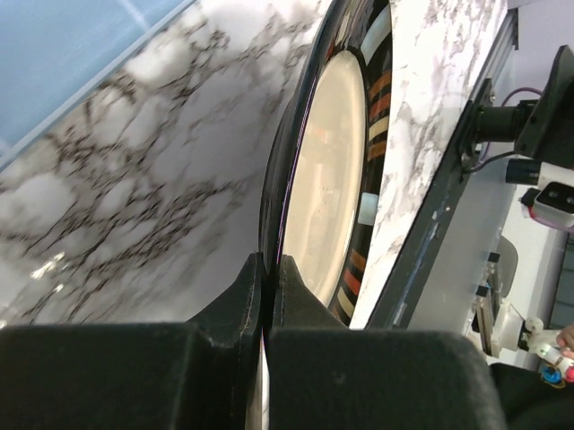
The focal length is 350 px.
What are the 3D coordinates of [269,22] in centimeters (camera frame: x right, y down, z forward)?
(-1.3, -13.2, 23.4)

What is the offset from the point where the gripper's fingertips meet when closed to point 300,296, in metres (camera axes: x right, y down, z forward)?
(0.009, 0.003, -0.051)

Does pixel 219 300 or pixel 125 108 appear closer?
pixel 219 300

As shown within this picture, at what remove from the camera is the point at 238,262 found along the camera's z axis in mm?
249

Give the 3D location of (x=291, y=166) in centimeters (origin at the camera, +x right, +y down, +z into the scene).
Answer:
(0.1, -1.6, 10.4)

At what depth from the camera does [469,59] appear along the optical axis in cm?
57.2

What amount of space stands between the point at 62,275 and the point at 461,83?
60.3cm

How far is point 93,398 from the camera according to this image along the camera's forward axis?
30mm

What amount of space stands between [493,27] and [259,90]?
63.2 centimetres

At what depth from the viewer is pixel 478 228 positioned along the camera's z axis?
0.810 m

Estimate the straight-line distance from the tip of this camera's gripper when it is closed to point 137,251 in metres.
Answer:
0.087

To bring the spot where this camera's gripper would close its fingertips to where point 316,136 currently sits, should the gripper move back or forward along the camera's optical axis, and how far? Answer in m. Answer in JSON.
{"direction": "forward", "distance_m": 0.047}

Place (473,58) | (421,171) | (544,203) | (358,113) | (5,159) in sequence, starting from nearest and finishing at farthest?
(5,159) < (358,113) < (544,203) < (421,171) < (473,58)

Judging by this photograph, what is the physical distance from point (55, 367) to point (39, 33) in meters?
0.160

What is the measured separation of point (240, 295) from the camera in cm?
9.9

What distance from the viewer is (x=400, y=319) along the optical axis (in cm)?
50.8

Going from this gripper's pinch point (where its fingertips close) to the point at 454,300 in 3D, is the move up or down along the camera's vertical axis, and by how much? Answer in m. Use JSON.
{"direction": "down", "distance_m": 0.155}

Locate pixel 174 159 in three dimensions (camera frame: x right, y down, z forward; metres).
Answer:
(-0.065, -0.034, 0.198)

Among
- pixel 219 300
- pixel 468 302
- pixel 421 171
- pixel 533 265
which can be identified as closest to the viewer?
pixel 219 300

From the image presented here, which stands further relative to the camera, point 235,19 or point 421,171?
point 421,171

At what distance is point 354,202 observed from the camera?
26.8cm

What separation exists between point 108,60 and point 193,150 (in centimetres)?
6.3

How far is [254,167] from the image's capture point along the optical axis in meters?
0.246

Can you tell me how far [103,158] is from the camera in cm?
16.9

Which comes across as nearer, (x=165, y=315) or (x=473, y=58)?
(x=165, y=315)

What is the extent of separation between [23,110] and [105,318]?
0.106 m

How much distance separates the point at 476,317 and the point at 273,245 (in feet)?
3.585
